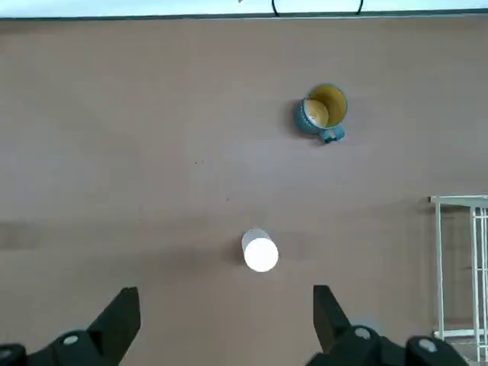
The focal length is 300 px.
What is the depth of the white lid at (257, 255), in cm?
50.3
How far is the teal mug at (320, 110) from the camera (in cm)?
57.7
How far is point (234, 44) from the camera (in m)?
0.607
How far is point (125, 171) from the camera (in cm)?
60.2
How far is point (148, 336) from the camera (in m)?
0.609
